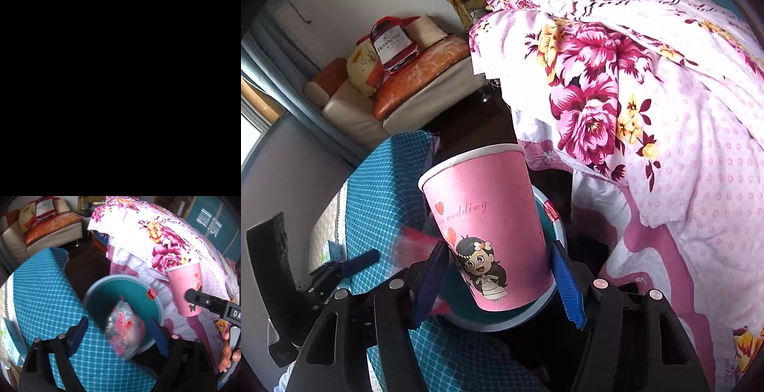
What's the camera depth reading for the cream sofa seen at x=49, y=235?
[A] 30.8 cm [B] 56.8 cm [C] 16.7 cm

B

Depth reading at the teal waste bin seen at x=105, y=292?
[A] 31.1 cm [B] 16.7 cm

A

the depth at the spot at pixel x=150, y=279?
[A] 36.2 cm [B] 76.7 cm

A

